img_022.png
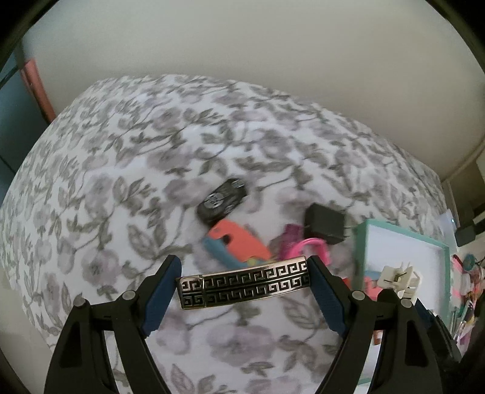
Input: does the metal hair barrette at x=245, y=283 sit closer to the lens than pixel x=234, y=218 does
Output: Yes.
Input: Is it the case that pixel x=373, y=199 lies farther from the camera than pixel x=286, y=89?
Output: No.
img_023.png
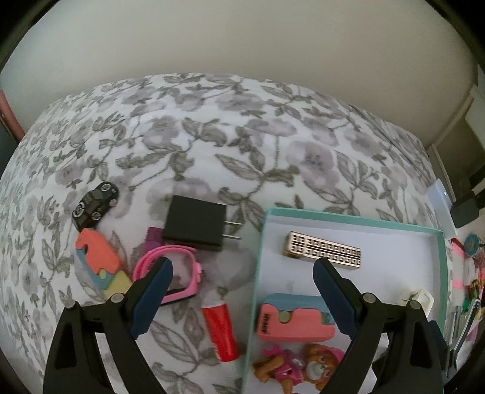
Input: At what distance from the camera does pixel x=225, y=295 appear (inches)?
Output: ~6 inches.
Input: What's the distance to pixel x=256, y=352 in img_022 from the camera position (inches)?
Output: ~6 inches.
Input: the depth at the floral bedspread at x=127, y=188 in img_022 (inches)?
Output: ~9 inches.
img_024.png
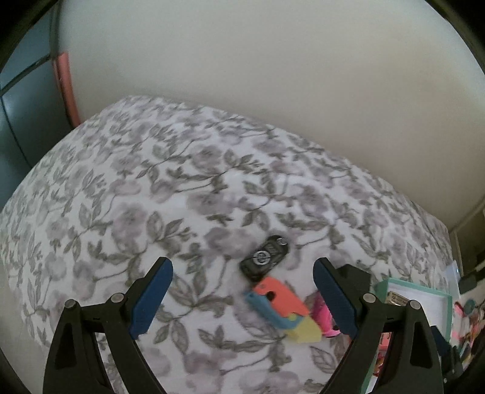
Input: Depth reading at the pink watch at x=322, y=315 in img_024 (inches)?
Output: ~7 inches.
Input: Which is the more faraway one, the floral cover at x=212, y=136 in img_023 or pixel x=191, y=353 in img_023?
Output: The floral cover at x=212, y=136 in img_023.
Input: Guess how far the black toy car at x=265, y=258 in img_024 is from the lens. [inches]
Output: ~8 inches.
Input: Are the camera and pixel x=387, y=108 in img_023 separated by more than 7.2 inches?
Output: Yes.
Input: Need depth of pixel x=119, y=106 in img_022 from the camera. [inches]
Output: ~14 inches.
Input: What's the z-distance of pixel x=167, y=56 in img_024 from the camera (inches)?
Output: ~16 inches.
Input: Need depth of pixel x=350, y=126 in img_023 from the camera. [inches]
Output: ~10 inches.
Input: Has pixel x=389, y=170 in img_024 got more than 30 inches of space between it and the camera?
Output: No.
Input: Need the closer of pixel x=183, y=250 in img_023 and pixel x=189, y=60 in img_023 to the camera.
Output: Pixel x=183, y=250 in img_023.
